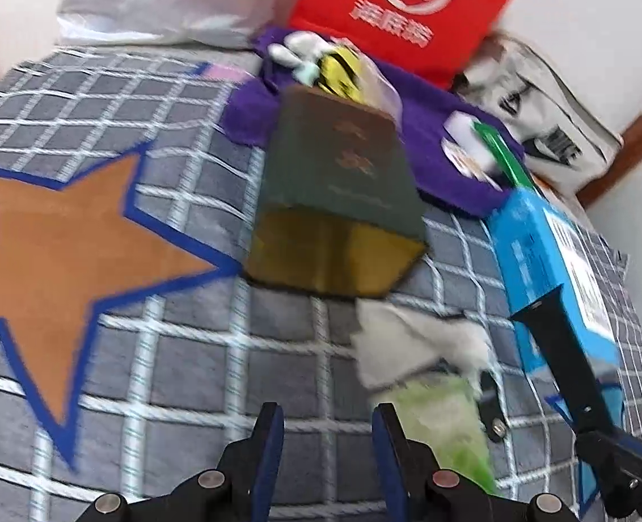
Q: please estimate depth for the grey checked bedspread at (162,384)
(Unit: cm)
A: 13.1cm from the camera.
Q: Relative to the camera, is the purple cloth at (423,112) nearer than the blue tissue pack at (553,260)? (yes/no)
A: No
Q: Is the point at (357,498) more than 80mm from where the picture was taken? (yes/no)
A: Yes
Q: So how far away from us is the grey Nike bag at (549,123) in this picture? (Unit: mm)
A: It's roughly 415mm from the lens.
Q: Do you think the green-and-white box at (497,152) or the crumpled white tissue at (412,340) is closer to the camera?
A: It looks like the crumpled white tissue is nearer.
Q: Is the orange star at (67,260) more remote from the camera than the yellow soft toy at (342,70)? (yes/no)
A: No
